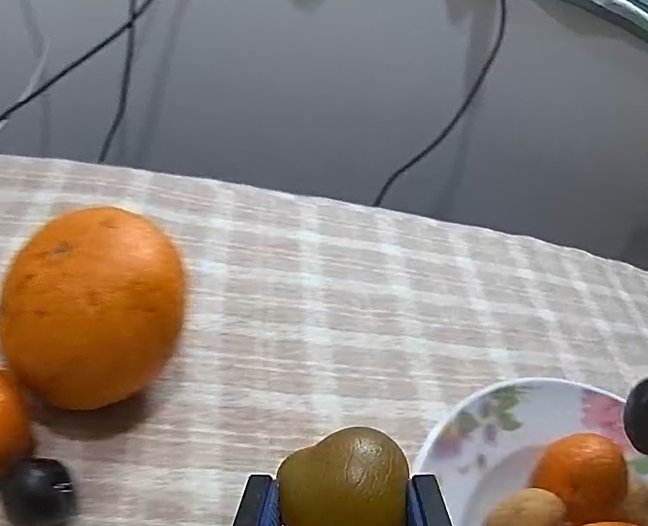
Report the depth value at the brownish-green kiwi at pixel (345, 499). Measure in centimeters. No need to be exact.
It's about 10 cm away.

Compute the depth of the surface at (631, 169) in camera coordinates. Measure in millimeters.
About 545 mm.

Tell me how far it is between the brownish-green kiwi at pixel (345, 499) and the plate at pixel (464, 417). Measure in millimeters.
approx 102 mm

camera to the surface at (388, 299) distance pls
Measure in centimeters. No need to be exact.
Its depth is about 29 cm.

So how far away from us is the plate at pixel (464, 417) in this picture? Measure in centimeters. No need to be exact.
The depth is 19 cm.

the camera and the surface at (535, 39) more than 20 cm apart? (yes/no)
Yes.

